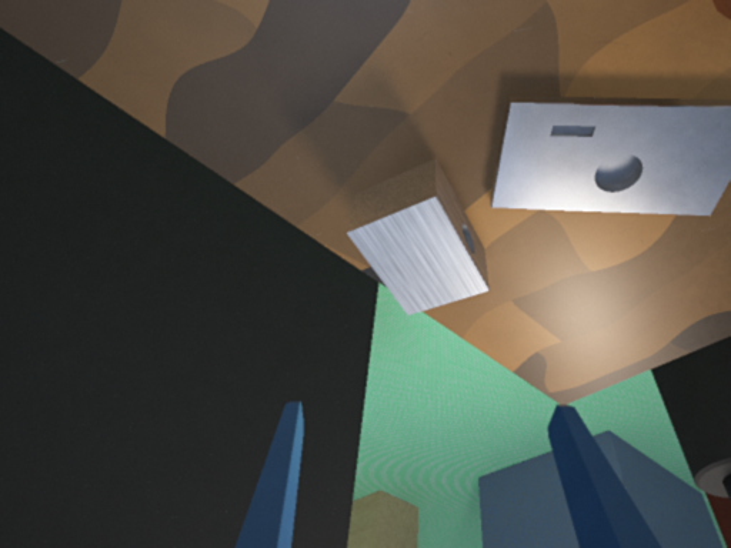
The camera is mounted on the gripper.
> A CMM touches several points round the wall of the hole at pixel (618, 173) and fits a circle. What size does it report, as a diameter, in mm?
25
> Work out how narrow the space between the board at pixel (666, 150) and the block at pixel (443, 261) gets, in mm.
18
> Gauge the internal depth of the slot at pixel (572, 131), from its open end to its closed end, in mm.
3
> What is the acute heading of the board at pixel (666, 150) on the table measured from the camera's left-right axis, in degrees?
2
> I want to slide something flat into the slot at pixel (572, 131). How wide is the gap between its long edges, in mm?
6
